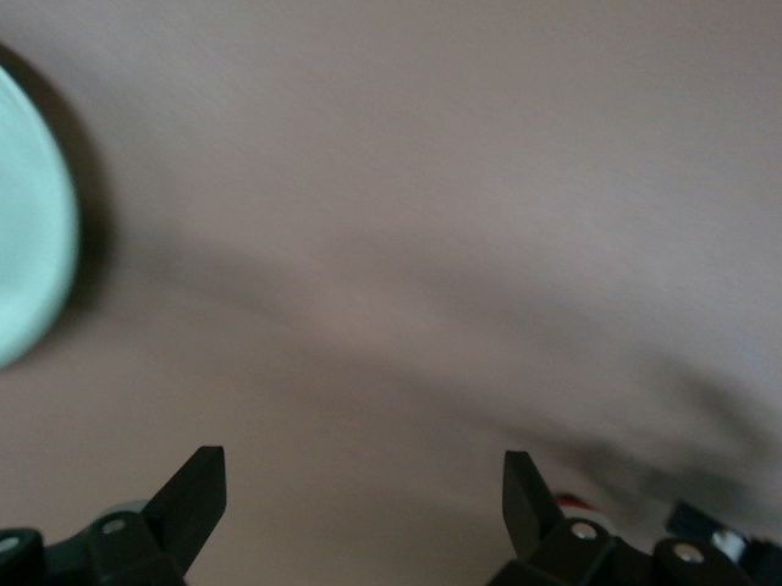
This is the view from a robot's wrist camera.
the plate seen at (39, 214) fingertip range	0.229 metres.
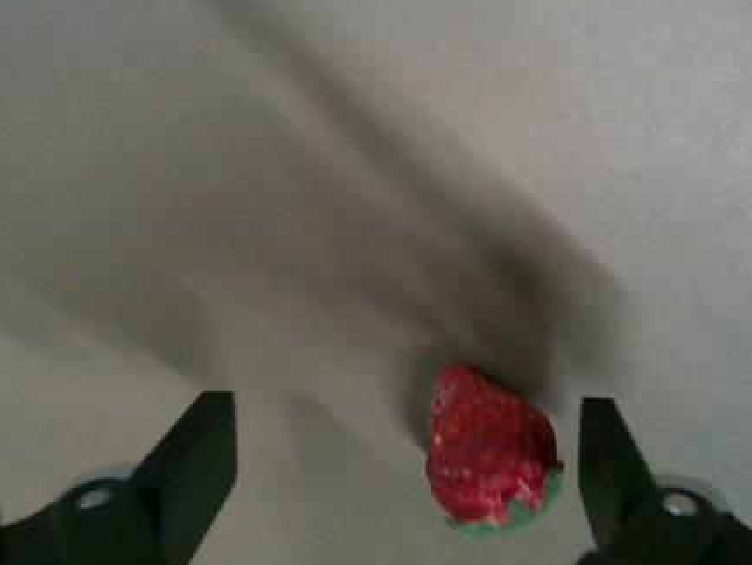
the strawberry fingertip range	0.032 metres.
